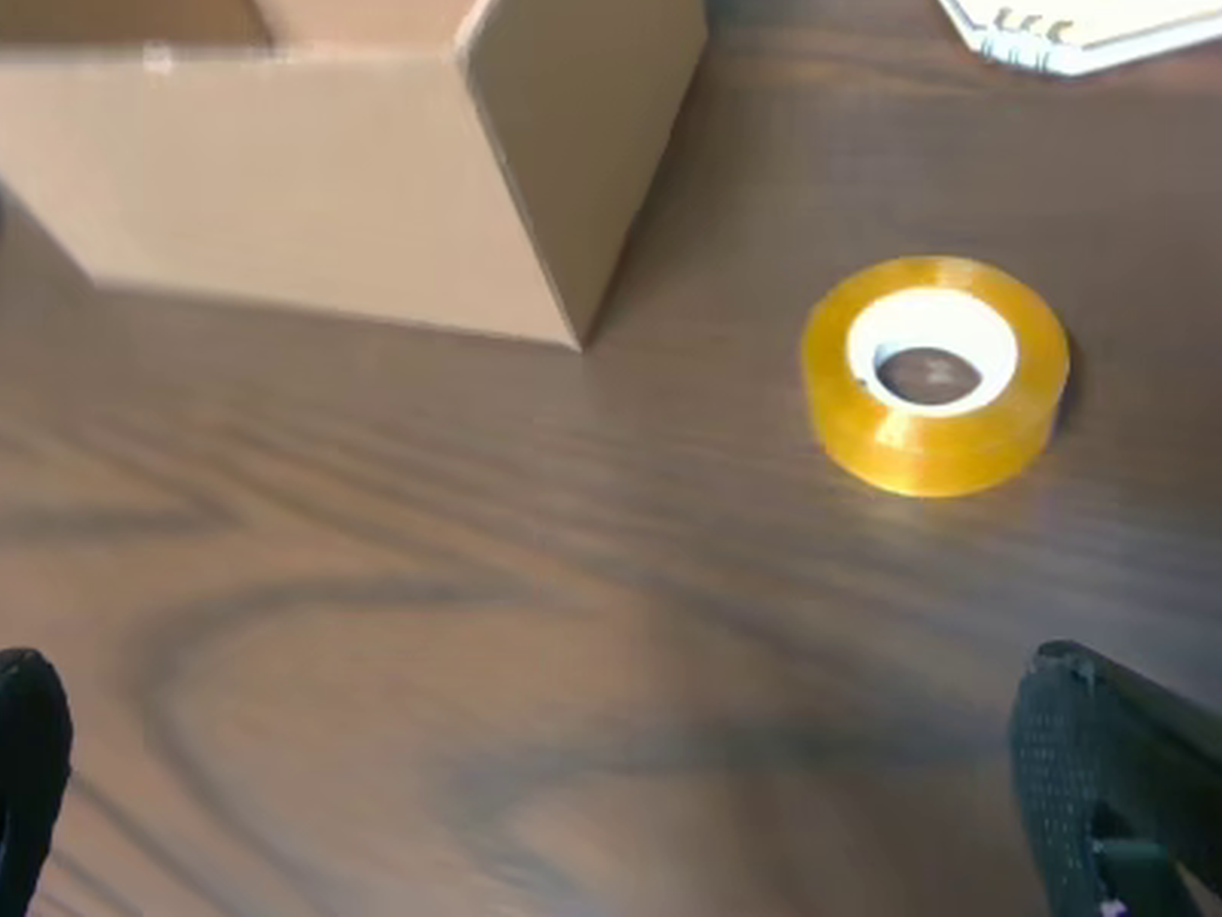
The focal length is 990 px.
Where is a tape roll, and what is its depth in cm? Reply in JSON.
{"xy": [937, 443], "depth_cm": 20.9}
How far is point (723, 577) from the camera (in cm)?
22.3
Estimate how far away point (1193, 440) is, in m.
0.210
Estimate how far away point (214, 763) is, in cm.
23.2
